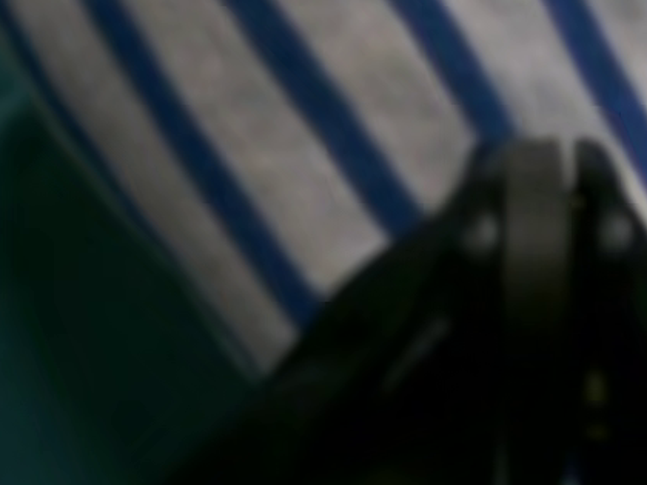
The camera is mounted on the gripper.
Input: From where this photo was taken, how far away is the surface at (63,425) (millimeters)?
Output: Roughly 182 mm from the viewpoint.
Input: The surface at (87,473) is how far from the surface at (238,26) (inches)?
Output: roughly 3.8 in
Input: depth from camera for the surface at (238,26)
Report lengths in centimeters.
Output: Around 14.0 cm.
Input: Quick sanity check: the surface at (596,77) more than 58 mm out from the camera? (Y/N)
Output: Y.
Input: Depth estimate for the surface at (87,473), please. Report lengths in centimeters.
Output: 18.1 cm.
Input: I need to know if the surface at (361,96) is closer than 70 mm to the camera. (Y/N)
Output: N.
